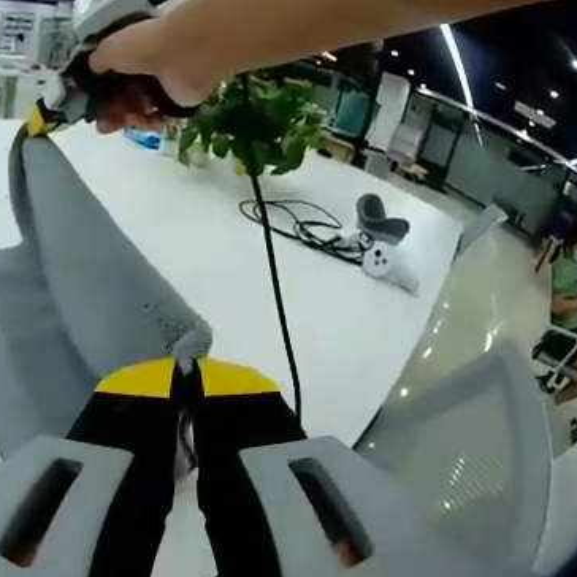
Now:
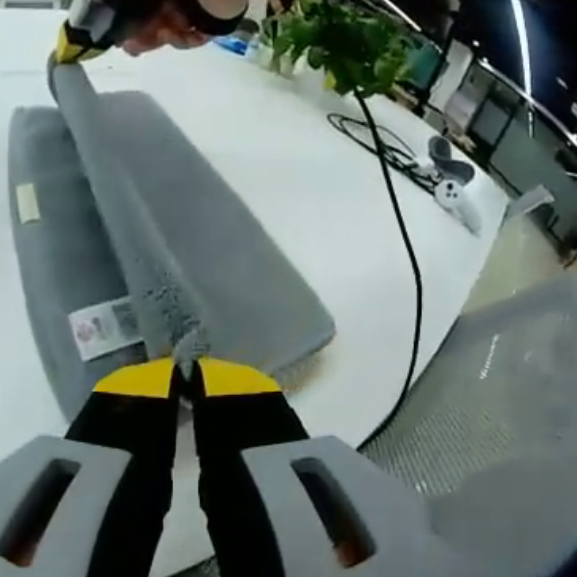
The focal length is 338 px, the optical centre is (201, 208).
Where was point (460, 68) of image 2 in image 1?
[399, 102]
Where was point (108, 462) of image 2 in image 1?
on the gripper
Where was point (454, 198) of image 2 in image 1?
[384, 265]
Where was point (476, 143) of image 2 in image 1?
[427, 169]
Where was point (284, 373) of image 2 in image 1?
hidden
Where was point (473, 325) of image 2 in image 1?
[394, 418]
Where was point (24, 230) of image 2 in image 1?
out of view
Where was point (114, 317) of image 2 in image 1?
out of view
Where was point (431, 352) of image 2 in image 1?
hidden
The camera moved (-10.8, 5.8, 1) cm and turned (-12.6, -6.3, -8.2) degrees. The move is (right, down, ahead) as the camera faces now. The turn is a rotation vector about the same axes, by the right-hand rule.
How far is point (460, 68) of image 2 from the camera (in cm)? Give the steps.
Match in image 1: (399, 102)
Lens distortion: too large to triangulate
Depth by eye ≈ 441.4 cm
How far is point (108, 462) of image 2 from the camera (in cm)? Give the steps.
Match in image 1: it moves with the camera, so can't triangulate
Depth by eye ≈ 5.4 cm
